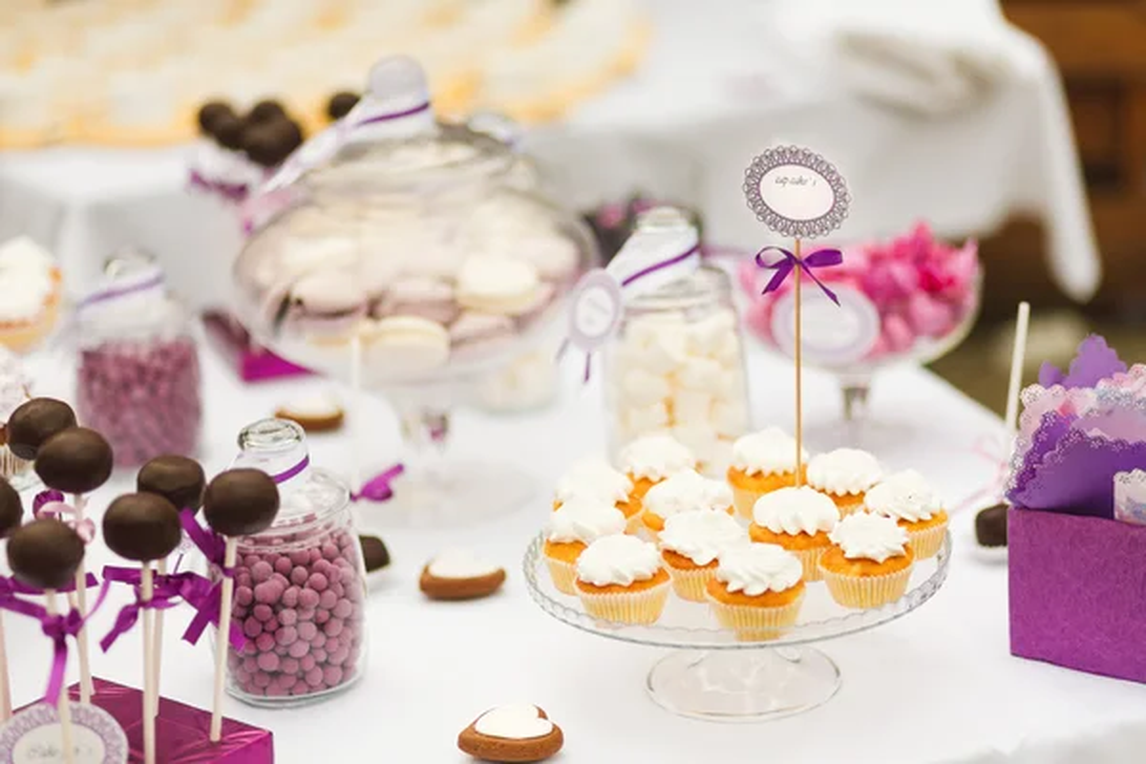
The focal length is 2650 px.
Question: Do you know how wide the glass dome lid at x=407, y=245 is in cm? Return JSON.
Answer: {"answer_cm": 26}

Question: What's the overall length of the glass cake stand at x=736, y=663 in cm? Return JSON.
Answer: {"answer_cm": 25}

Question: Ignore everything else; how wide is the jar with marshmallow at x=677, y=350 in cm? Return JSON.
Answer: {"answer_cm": 10}

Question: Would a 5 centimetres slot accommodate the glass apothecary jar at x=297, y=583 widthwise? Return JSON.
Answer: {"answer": false}

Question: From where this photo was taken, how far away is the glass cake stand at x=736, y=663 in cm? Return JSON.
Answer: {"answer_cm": 169}

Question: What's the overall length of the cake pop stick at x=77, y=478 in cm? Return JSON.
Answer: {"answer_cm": 15}

